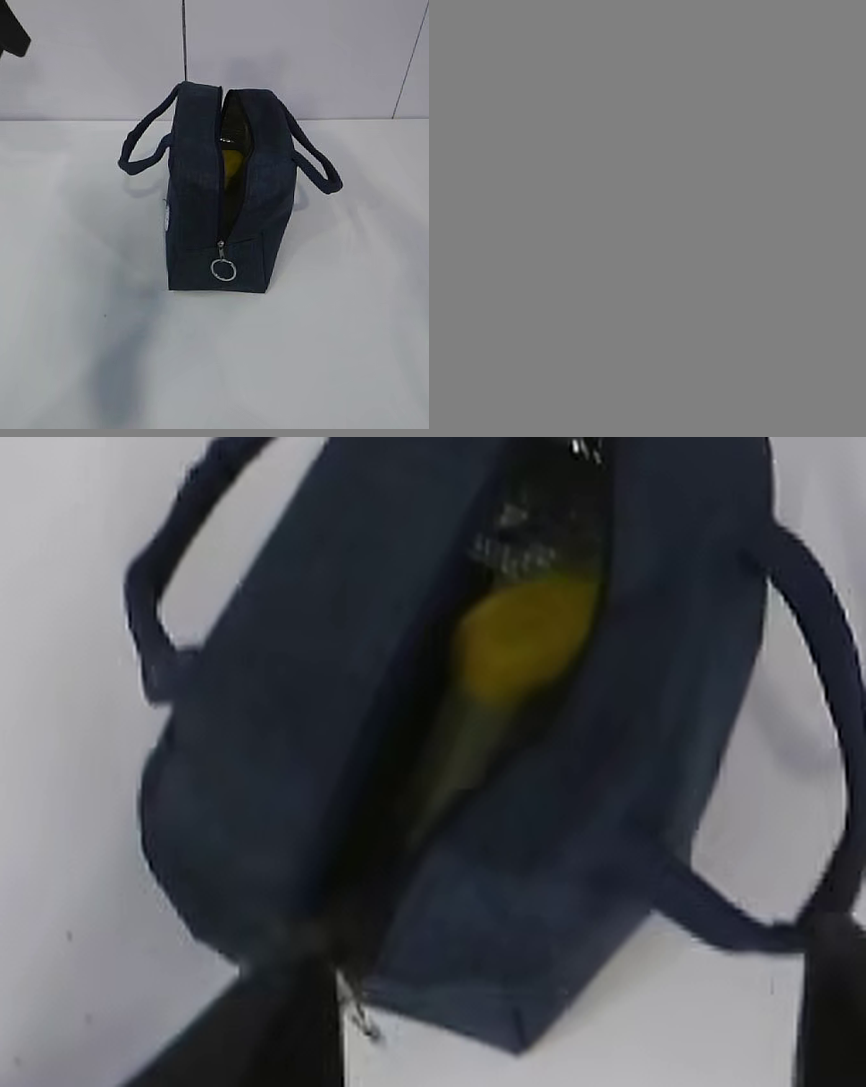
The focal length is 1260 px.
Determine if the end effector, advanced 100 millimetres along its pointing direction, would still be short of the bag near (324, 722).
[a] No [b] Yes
b
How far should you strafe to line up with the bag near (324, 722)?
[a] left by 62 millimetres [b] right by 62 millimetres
a
